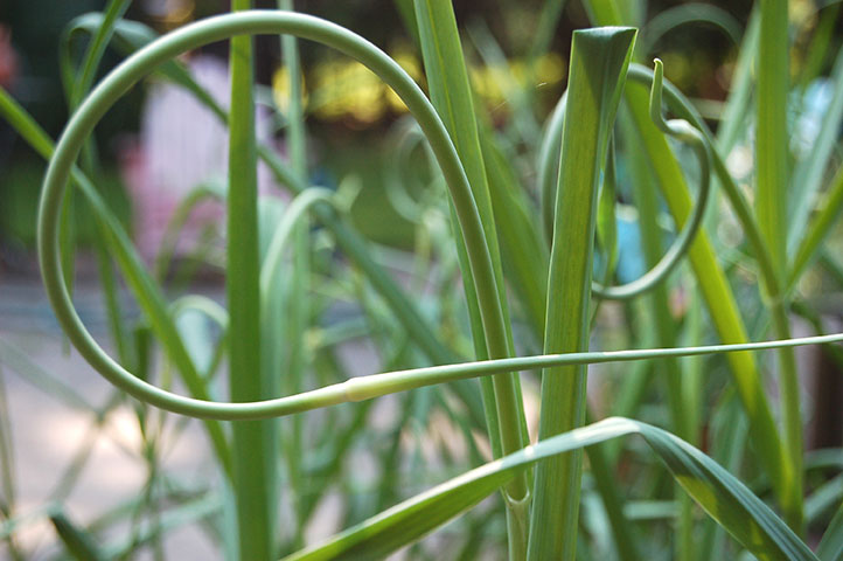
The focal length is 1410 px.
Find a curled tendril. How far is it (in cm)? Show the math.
Location: (146, 67)
Edge pixels: (41, 263), (444, 126)
Size in the image = √((444 - 41)² + (263 - 126)²) = 426 px
Real size ≈ 11.0 cm
Distance = focal length × real size / size in the image = 1410 × 11.0 / 426 = 36.4 cm
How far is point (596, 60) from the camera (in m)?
0.400
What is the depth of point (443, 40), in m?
0.435
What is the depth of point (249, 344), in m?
0.499
